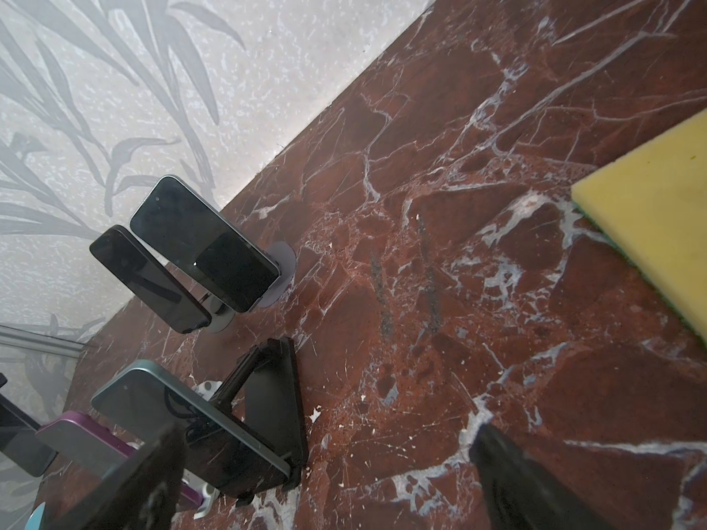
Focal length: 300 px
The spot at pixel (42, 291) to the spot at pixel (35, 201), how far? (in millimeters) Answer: Looks like 246 mm.
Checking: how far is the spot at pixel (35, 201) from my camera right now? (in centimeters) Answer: Roughly 47.3 cm.
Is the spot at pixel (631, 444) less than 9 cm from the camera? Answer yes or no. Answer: no
